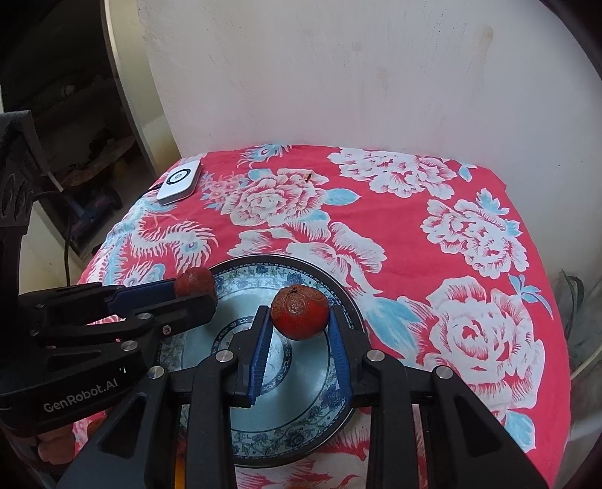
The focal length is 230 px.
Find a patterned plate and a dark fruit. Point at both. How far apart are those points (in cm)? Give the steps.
Patterned plate: at (300, 410), depth ≈ 11.1 cm
Dark fruit: at (300, 311), depth ≈ 10.6 cm
Gap in the image plane ≈ 6.3 cm
Depth gap = 11.1 − 10.6 = 0.5 cm
Straight-line distance = √(gap in the image plane² + depth gap²) = √(6.3² + 0.5²) = 6.3 cm
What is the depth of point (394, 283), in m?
0.164
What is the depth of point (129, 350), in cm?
6.0
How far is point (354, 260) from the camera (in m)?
0.183
